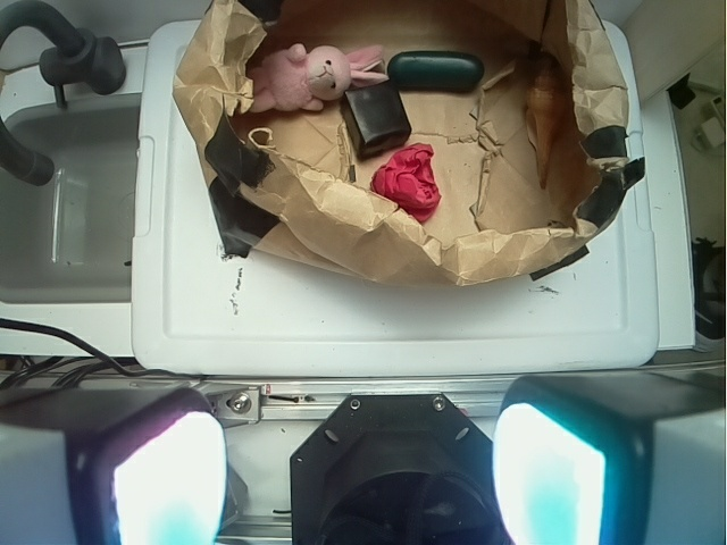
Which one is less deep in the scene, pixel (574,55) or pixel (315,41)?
pixel (574,55)
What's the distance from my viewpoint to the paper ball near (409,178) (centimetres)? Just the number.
25.8
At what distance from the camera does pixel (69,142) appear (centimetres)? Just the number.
30.2
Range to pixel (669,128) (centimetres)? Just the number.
29.5
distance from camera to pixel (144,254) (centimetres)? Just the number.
28.8
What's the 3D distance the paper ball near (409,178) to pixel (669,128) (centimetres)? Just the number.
24.7
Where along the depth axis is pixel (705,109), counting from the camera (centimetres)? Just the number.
29.3
